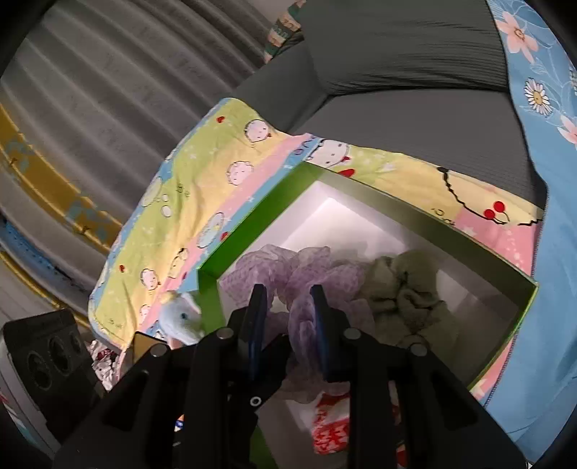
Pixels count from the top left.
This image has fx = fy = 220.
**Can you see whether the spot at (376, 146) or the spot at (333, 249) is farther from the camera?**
The spot at (376, 146)

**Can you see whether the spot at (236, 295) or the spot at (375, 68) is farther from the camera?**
The spot at (375, 68)

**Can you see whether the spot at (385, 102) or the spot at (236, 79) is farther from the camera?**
The spot at (236, 79)

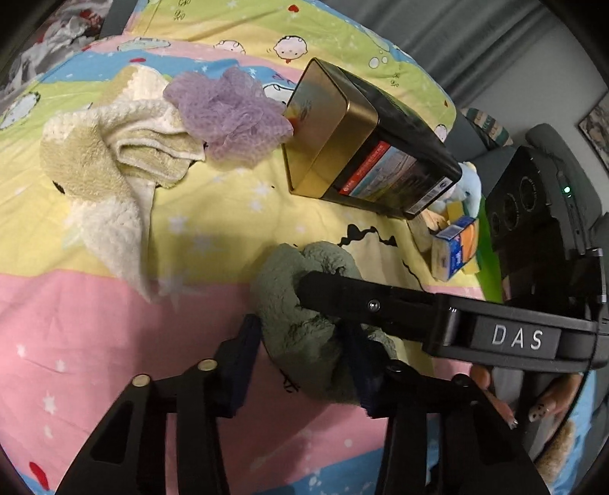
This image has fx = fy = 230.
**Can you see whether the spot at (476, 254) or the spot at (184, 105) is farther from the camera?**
The spot at (476, 254)

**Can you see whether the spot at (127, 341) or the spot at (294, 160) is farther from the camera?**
The spot at (294, 160)

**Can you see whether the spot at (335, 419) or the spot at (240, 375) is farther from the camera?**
The spot at (335, 419)

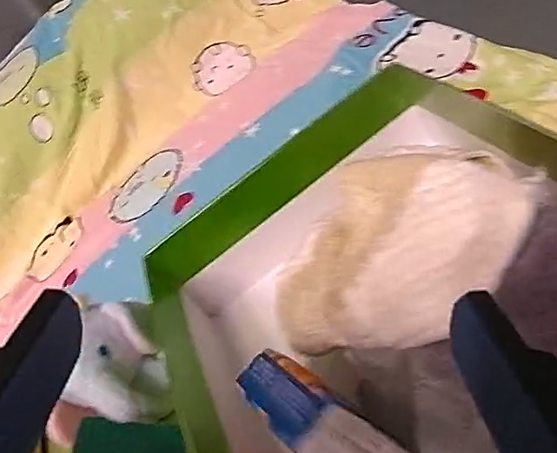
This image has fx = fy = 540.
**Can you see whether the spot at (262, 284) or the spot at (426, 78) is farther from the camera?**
The spot at (262, 284)

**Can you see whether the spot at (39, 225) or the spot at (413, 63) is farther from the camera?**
The spot at (39, 225)

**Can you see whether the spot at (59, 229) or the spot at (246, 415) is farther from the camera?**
The spot at (59, 229)

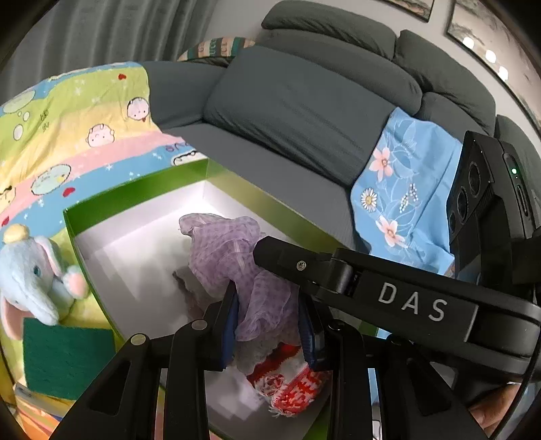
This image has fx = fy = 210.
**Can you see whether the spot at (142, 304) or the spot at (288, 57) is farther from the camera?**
The spot at (288, 57)

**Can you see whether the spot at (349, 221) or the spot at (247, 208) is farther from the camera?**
The spot at (349, 221)

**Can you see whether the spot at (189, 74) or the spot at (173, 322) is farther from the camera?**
The spot at (189, 74)

